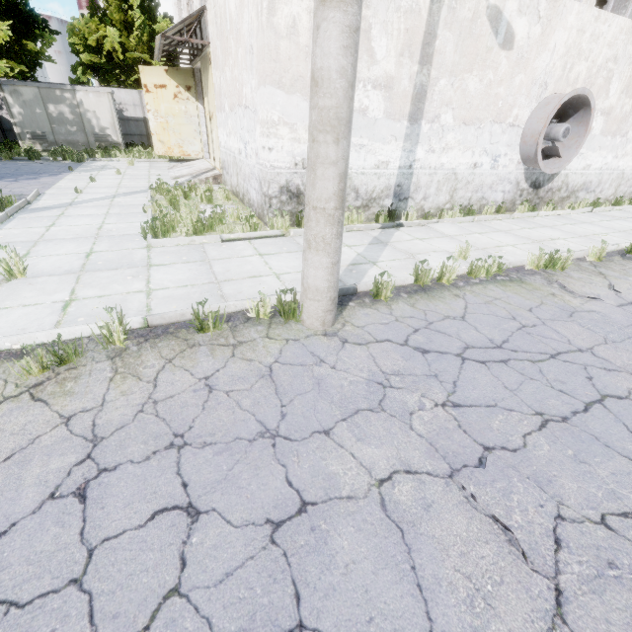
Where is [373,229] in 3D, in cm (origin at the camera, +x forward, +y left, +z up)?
(833, -152, 228)

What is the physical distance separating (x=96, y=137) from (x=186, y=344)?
23.8m

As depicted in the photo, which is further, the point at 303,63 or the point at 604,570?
the point at 303,63

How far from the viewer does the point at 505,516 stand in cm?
218

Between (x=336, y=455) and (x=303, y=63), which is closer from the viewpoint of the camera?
(x=336, y=455)

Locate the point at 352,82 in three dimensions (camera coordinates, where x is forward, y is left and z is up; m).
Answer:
(2.85, -0.32, 2.10)

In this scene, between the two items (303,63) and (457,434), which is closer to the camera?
(457,434)

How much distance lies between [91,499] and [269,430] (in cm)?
130

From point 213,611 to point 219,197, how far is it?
10.7 metres

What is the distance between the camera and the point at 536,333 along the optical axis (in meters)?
4.33

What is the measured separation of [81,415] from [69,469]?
55 centimetres

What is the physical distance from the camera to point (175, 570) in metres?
1.86

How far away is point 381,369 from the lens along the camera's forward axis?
350cm

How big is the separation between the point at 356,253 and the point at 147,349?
4504 millimetres

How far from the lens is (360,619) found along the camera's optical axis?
1717mm

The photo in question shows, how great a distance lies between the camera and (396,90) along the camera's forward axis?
7480 millimetres

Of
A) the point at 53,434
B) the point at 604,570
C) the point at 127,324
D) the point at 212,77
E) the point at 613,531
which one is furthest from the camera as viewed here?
the point at 212,77

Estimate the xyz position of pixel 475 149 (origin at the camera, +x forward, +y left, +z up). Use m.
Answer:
(9.23, -4.66, 4.86)

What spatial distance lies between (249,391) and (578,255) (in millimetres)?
8019

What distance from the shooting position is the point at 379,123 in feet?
25.3

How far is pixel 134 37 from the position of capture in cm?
2172

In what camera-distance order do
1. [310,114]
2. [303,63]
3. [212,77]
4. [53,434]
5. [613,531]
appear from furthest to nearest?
1. [212,77]
2. [303,63]
3. [310,114]
4. [53,434]
5. [613,531]

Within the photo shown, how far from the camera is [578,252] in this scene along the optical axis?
7.12 m
